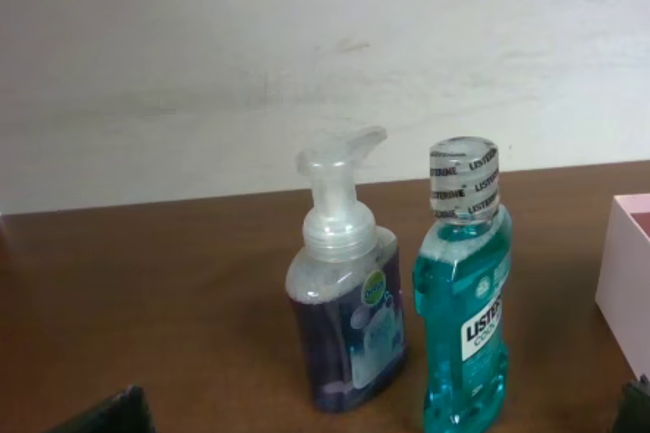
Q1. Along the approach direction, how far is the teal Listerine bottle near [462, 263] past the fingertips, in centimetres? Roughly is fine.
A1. Around 12 cm to go.

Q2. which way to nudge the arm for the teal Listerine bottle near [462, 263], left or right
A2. Right.

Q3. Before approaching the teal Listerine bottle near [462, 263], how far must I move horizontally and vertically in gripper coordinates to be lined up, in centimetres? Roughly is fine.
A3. The gripper should go 3 cm to the right and 3 cm down.

